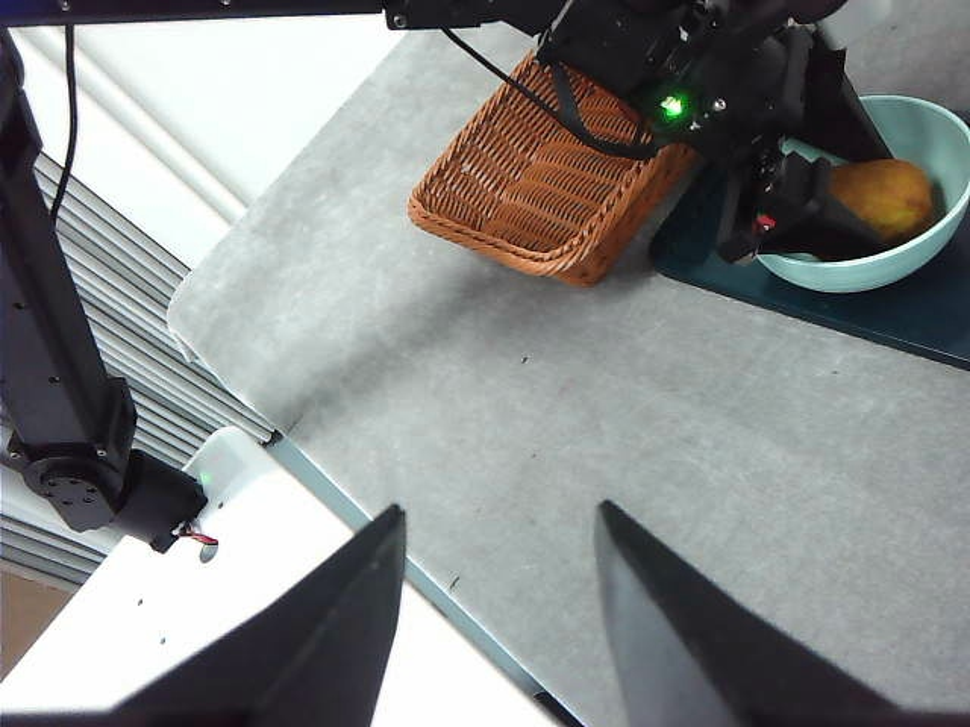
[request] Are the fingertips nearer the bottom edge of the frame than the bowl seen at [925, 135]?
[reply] yes
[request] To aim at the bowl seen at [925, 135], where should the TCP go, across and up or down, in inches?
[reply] 9.0 to the right, 2.1 up
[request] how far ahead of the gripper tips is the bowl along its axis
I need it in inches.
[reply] 11.1
